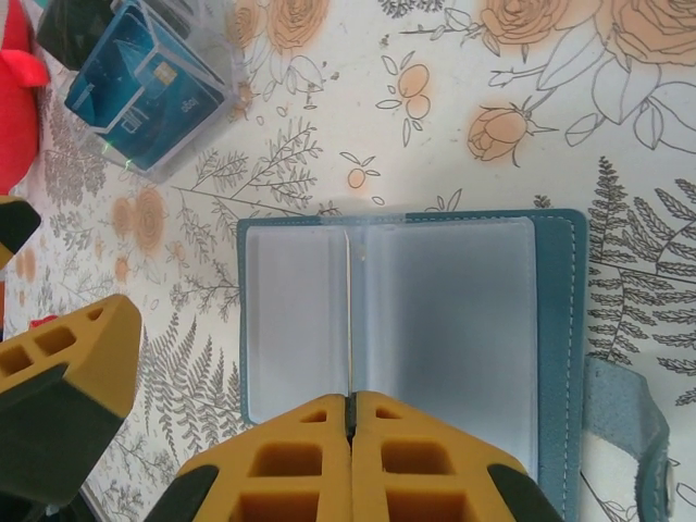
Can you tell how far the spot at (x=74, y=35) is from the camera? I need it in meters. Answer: 0.227 m
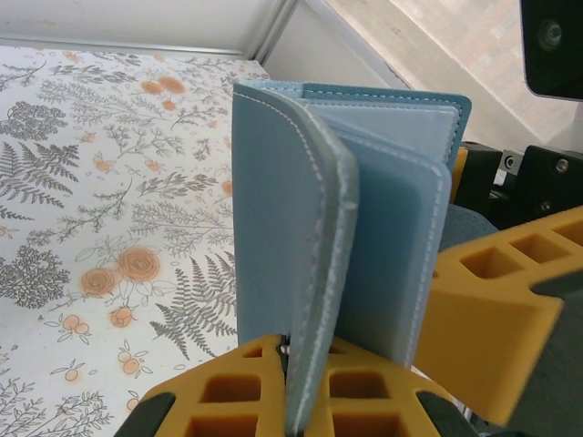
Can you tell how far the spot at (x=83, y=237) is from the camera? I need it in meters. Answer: 0.342 m
